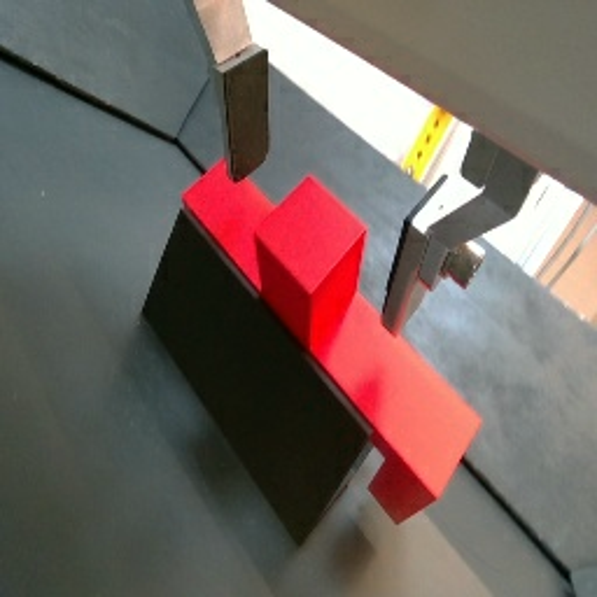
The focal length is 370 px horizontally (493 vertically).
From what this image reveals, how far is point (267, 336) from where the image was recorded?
0.155 metres

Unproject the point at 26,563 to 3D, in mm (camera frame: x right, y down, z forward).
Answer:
(-67, 50, 91)

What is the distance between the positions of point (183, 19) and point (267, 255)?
47.9 cm

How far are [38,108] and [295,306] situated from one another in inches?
11.59

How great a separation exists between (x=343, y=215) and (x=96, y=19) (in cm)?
40.3

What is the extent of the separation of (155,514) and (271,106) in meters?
0.486

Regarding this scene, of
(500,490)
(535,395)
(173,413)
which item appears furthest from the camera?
(535,395)

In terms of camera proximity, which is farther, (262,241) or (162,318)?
(162,318)

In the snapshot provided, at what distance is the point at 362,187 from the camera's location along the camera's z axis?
462 mm

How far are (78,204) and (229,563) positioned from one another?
0.194m

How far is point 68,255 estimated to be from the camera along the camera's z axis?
189mm

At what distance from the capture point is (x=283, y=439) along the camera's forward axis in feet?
0.496

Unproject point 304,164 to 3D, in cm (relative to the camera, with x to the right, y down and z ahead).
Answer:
(1.7, -13.5, 48.1)

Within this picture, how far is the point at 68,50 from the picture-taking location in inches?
14.48

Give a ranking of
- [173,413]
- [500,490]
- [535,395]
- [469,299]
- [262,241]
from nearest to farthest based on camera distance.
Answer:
[262,241]
[173,413]
[500,490]
[535,395]
[469,299]

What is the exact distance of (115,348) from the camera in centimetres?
16.3

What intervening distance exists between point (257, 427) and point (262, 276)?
49 millimetres

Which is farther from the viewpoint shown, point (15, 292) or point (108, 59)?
point (108, 59)

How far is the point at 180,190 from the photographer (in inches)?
14.98

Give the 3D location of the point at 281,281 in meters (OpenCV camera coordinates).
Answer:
(-0.004, -0.006, 0.137)

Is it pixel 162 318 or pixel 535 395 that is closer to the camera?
pixel 162 318

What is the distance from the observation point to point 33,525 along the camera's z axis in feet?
0.319

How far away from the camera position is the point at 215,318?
0.553 feet
